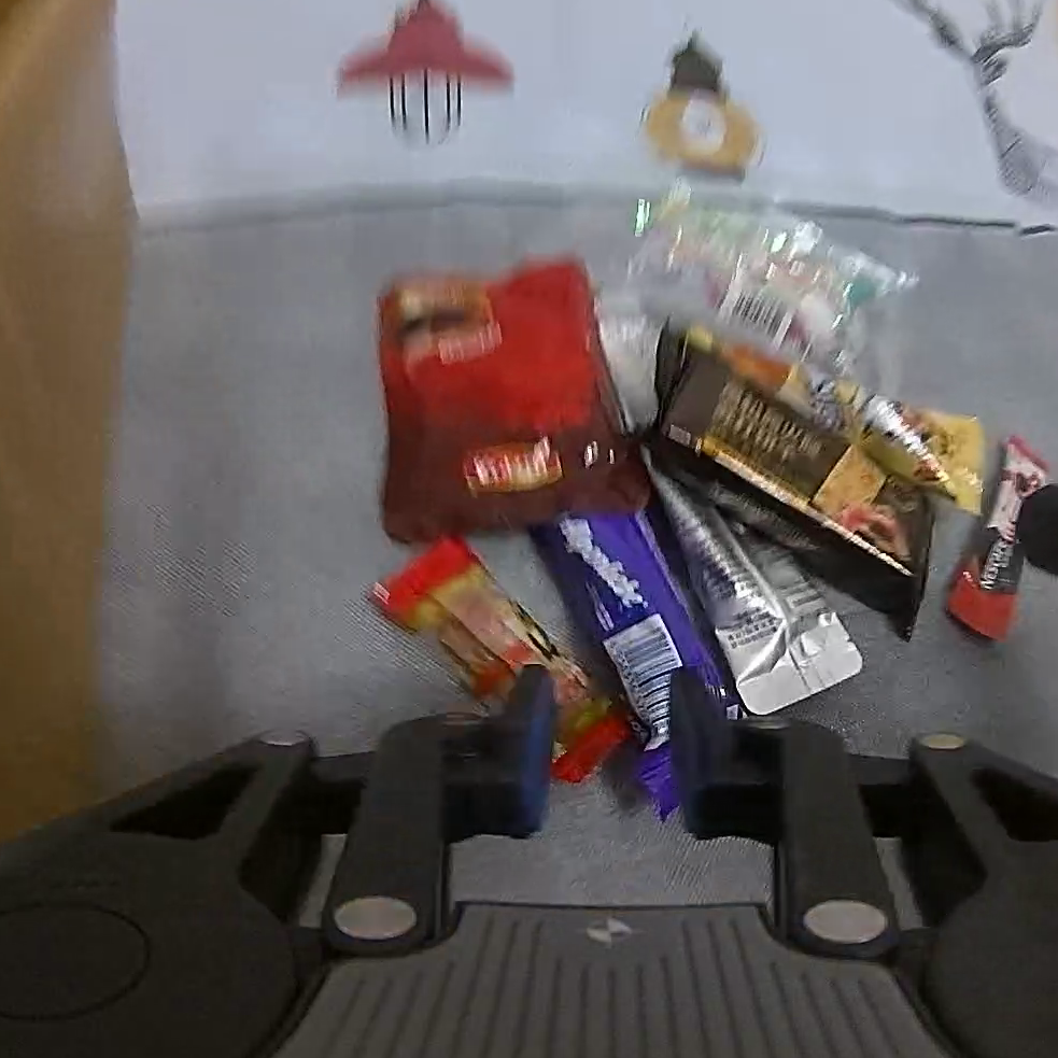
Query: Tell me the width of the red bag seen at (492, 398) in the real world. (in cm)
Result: 7.3 cm.
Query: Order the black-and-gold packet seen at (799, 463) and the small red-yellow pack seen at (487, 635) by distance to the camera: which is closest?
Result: The small red-yellow pack.
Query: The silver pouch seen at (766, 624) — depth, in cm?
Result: 22.9 cm.
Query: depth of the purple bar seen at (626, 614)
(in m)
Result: 0.211 m.
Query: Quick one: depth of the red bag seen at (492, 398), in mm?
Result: 245 mm.
